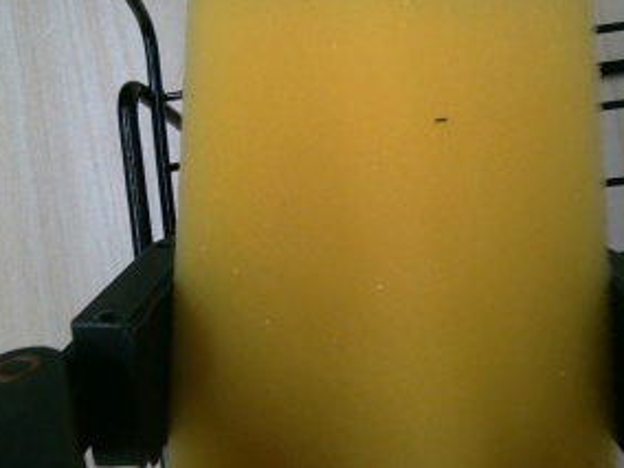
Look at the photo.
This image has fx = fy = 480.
Input: Work out how far the sponge at (390, 236) is from the camera's viewpoint. I need it in mm.
Output: 66 millimetres.
Input: Who is nearer to the camera, the point at (385, 438) or the point at (3, 121)?
Output: The point at (385, 438).
Input: How far does the point at (493, 49) lie from the point of view of this shot? I need it in mm.
Output: 65 millimetres.
Input: How far is the point at (385, 438) from the sponge at (390, 236)? I need it in mm.
Output: 29 millimetres.
Input: The point at (480, 174) — depth? I need it in mm.
Output: 65 millimetres.
Input: Depth reading at the point at (477, 113)? I need it in mm.
Output: 65 millimetres.
Input: distance from camera to the point at (317, 416)? I need it in mm.
Output: 69 millimetres.
